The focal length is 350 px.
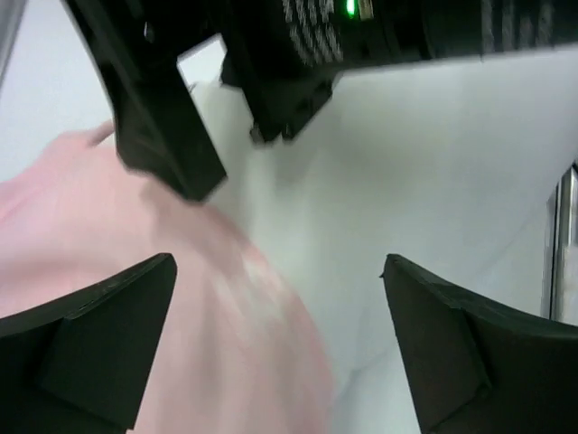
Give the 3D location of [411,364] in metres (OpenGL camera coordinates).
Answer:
(0.041, -0.048, -0.119)

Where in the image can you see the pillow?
(406, 181)

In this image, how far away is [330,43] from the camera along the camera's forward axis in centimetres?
11.0

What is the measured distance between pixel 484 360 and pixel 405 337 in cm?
5.0

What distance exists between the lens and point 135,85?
108mm

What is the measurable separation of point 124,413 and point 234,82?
119mm

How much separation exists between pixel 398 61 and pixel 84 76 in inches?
18.87

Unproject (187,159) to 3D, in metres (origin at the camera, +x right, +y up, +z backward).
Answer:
(-0.041, 0.025, -0.139)

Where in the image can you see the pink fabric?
(197, 307)

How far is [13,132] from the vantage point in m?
0.450

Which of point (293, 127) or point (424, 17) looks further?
point (293, 127)

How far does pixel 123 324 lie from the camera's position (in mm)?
106

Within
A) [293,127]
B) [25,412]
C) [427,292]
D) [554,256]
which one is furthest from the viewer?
[554,256]

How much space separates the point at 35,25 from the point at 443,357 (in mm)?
614

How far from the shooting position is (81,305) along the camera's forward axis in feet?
0.297

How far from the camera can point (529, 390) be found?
0.062 metres

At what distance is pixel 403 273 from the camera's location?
12.5 centimetres

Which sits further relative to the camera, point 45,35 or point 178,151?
point 45,35

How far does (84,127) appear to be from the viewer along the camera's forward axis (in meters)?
0.443
